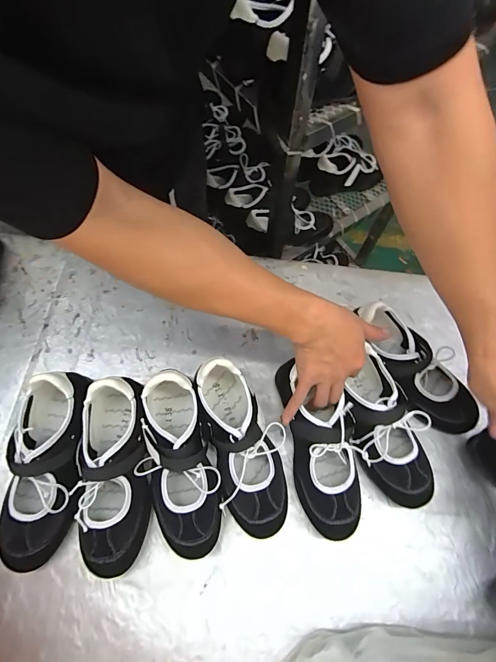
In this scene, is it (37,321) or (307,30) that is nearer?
(307,30)

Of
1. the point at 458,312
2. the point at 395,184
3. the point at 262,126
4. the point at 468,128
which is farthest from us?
the point at 262,126

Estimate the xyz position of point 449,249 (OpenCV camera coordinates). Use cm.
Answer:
(19.5, -7.9, 33.7)

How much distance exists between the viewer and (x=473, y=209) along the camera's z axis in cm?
30.5

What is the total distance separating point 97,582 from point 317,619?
280 millimetres

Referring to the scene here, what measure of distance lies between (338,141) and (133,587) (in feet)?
3.418

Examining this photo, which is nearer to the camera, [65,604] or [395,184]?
[395,184]

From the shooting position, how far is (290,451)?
50.2 centimetres

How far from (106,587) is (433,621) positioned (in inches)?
16.20

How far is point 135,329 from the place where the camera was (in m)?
0.582

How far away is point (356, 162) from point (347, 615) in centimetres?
94.0

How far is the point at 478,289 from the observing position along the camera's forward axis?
346 mm

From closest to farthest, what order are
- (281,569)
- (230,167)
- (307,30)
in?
(307,30) → (281,569) → (230,167)

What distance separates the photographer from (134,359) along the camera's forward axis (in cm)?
56.1

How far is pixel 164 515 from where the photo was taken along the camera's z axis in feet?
1.440

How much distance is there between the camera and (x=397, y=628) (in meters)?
0.415

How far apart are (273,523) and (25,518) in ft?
0.963

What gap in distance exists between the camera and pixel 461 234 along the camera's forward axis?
0.319 metres

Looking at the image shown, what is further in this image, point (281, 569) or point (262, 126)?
point (262, 126)

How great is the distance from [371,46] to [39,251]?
0.600 meters

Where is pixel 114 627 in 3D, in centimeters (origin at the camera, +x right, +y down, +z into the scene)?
(-16.2, 36.1, 42.8)

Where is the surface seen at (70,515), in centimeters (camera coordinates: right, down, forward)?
(-22.2, 23.2, 44.6)

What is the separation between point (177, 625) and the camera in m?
0.426
